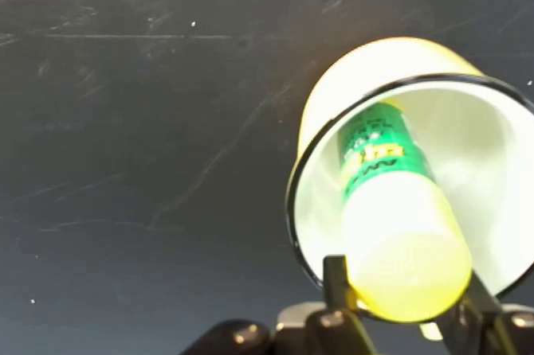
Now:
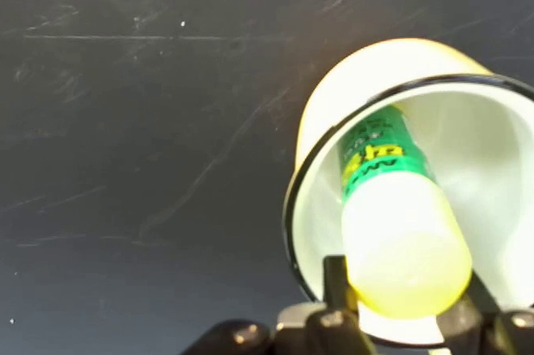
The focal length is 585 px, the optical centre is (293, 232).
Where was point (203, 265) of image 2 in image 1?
[211, 249]
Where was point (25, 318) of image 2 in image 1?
[45, 299]
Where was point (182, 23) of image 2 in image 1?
[192, 23]
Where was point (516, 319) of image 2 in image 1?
on the gripper
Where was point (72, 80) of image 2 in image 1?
[90, 76]
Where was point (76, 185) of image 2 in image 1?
[93, 174]
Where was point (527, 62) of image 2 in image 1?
[514, 59]
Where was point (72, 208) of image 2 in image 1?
[89, 196]
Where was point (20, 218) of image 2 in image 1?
[41, 205]
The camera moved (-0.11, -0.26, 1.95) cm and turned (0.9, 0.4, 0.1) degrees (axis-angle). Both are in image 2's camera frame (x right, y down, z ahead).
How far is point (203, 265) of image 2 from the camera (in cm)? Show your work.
Match in image 1: (211, 249)
Lens distortion: small
Corrected for the turn = (211, 249) rotated by (-0.9, -0.4, -0.1) degrees = (207, 258)
Shift in y = 258 - 265 = -7 px, too small to triangulate
Depth by eye ≈ 29.4 cm
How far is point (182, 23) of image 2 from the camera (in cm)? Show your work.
Match in image 1: (192, 23)
Lens distortion: small
Corrected for the turn = (192, 23) rotated by (-0.9, -0.4, -0.1) degrees = (188, 33)
Shift in y = 33 - 23 = 10 px
Pixels from centre = 33 - 232 = -199 px
Depth = (focal length · move down - pixels from centre · move ahead) / shift = (585 · (-0.26) - (-199) · 1.95) / 10 = (-152.1 - (-388.05)) / 10 = 235.95 / 10 = 23.6 cm
